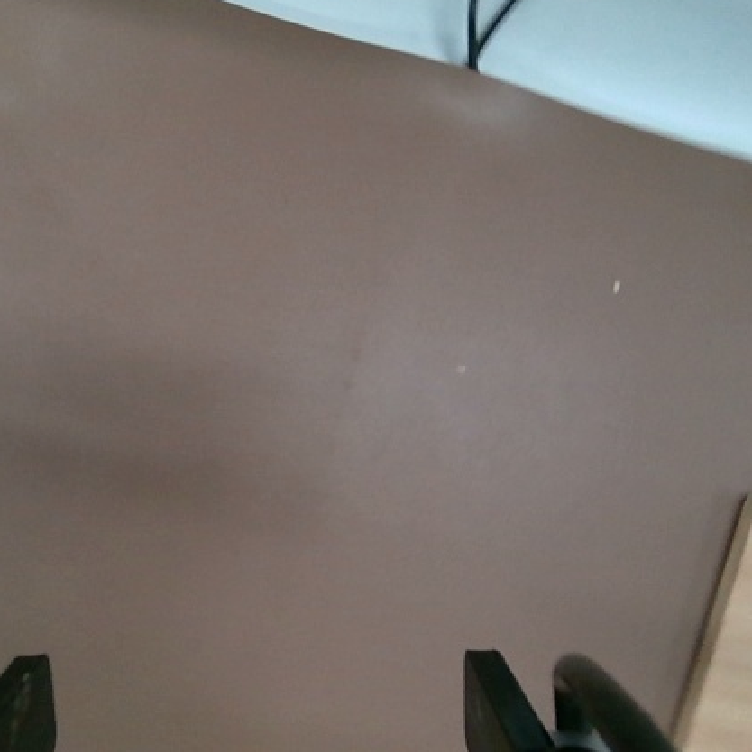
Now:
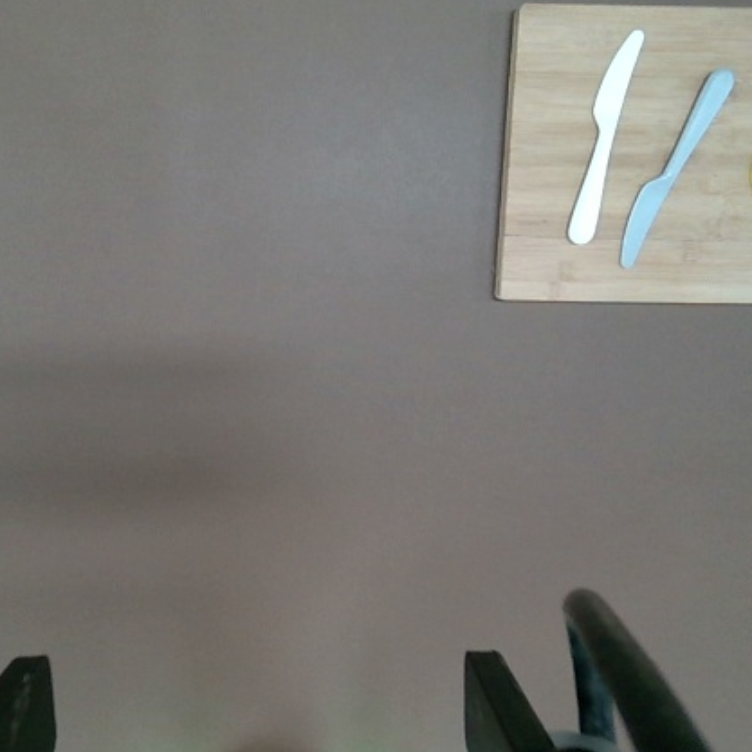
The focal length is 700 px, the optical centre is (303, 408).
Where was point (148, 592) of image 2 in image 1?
out of view
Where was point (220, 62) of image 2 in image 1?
[413, 468]
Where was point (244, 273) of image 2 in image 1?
[373, 703]
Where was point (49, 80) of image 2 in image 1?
[214, 437]
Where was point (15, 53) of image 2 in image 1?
[184, 398]
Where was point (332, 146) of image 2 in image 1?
[513, 589]
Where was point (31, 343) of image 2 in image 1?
[93, 720]
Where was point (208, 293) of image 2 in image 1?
[324, 715]
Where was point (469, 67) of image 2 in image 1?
[685, 542]
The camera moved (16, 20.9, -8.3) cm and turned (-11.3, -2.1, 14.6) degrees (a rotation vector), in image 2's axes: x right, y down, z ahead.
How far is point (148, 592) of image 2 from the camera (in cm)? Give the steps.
Match in image 1: out of view, so can't triangulate
Depth ~ 67.9 cm
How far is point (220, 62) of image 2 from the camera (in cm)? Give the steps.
Match in image 1: (413, 468)
Lens distortion: small
With the camera's turn undone = (413, 468) rotated by (11.3, 2.1, -14.6) degrees = (434, 297)
Parallax in y = 297 - 62 = 235 px
Pixels from centre = 297 - 408 = -111 px
Depth = (focal length * move down - pixels from centre * move ahead) / parallax = (700 * 20.9 - (-111) * (-8.3)) / 235 = (14630 - 921.3) / 235 = 13708.7 / 235 = 58.3 cm
